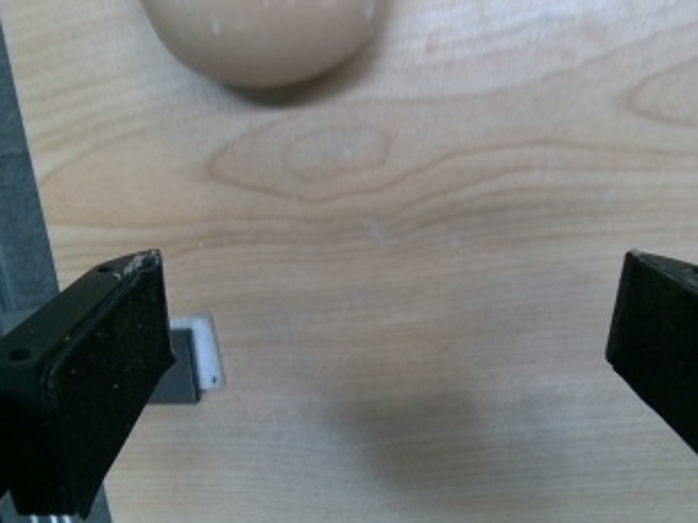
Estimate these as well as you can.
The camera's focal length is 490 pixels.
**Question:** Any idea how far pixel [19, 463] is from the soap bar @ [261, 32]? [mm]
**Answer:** 80 millimeters

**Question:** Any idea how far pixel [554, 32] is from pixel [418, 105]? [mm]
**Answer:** 33 millimeters

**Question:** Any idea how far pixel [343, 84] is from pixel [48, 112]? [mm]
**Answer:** 76 millimeters

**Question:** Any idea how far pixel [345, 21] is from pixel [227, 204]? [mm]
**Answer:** 52 millimeters

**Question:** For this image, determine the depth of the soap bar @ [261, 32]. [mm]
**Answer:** 92 millimeters

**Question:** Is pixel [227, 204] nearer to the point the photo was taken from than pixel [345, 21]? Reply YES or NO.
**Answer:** NO

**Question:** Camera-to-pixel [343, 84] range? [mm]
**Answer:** 115 millimeters

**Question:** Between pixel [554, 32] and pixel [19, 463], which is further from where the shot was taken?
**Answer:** pixel [554, 32]

